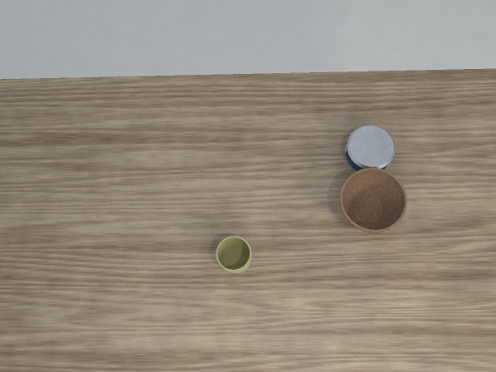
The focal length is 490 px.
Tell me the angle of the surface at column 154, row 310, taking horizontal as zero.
About 0 deg
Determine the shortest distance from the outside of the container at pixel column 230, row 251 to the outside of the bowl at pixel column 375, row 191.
About 16 centimeters
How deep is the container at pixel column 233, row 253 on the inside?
About 5 centimeters
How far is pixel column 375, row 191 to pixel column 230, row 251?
About 28 centimeters
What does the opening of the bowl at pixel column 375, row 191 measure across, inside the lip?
About 10 centimeters
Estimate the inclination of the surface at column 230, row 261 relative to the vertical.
About 90 deg
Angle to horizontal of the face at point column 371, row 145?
About 0 deg
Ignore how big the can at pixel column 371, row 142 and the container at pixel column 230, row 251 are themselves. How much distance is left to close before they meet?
About 24 centimeters
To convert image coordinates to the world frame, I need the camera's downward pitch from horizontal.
About 72 deg
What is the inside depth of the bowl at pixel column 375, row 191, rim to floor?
About 6 centimeters
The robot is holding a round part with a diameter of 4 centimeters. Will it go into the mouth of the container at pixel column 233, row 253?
Yep
